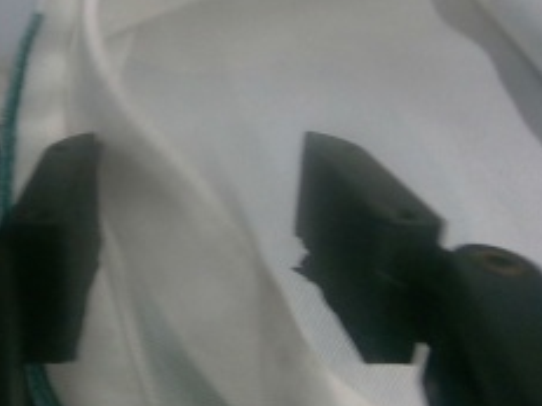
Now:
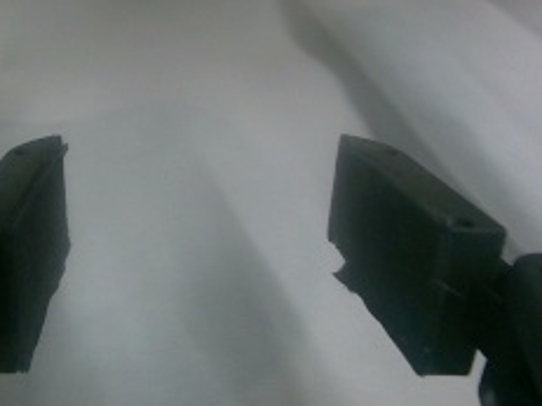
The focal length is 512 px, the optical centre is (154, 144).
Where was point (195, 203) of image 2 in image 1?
hidden
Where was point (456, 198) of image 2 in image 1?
on the gripper
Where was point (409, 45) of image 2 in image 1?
out of view
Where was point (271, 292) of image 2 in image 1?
hidden
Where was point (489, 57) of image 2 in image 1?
out of view
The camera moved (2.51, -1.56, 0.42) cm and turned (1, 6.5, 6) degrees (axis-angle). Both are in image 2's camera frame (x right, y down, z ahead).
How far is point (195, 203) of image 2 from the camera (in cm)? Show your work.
Same point in image 1: hidden, so can't triangulate
Depth ≈ 17.3 cm
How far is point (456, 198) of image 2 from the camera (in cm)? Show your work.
Same point in image 1: it moves with the camera, so can't triangulate
Depth ≈ 7.6 cm
